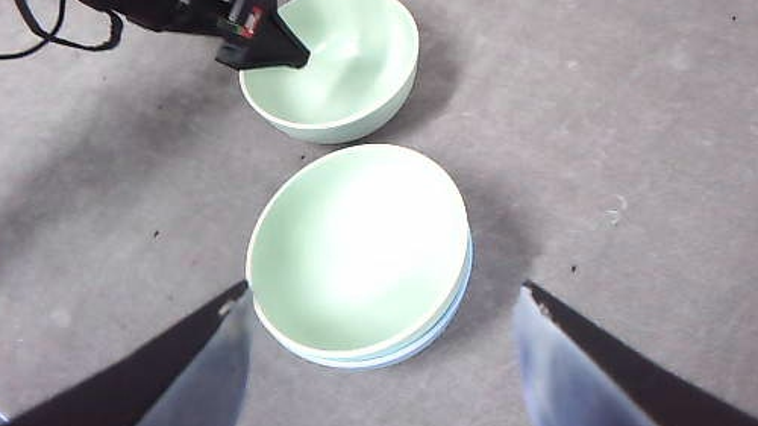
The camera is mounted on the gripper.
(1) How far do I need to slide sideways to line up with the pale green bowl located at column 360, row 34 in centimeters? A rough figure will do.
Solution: Left 2cm.
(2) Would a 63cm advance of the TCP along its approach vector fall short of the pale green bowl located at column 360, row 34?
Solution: No.
